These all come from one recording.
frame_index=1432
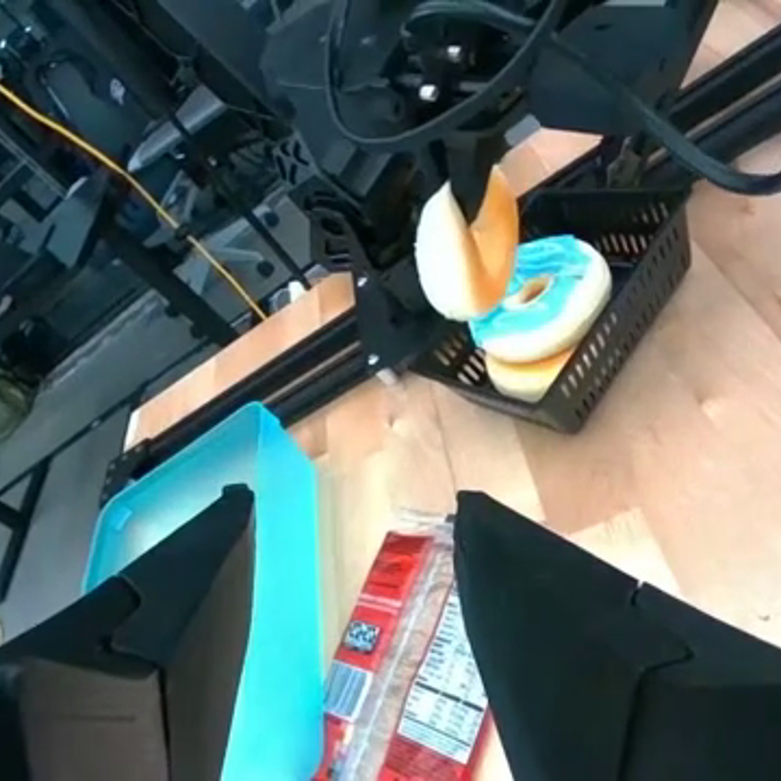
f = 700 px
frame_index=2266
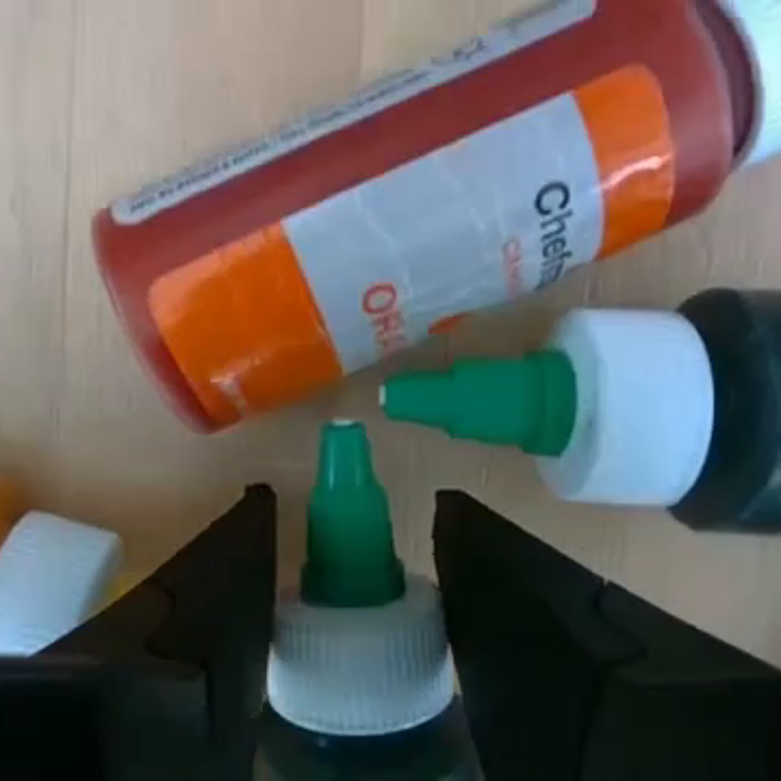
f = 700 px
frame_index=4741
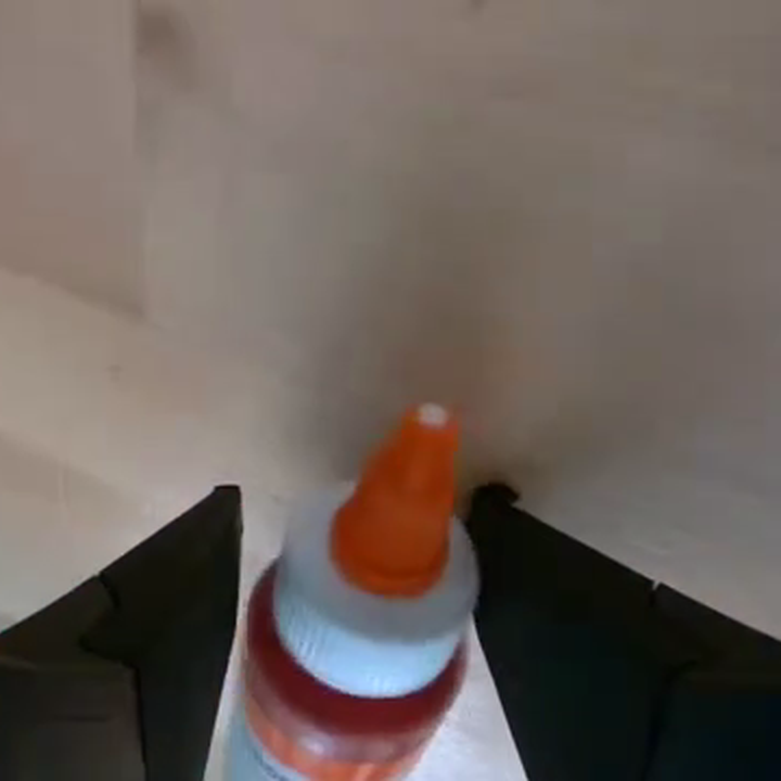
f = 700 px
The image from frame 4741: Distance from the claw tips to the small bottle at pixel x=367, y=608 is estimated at 2.4 cm.
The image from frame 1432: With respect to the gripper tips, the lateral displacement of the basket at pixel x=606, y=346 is 16.2 cm right.
